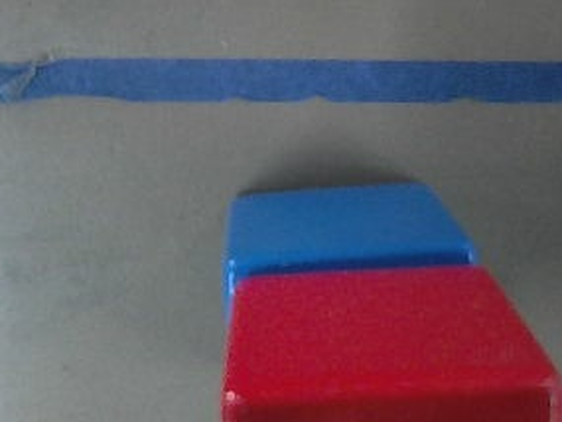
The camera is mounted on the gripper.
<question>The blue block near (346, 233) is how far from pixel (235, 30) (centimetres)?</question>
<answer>About 5.6 cm, straight-line.</answer>
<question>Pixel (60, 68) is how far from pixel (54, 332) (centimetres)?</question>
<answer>About 6.6 cm, straight-line.</answer>
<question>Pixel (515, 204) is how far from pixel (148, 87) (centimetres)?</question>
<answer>About 9.3 cm, straight-line.</answer>
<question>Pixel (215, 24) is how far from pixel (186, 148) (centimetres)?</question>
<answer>About 3.0 cm, straight-line.</answer>
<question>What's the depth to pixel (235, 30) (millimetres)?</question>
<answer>I'd estimate 209 mm.</answer>
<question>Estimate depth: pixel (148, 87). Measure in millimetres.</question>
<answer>213 mm from the camera.</answer>
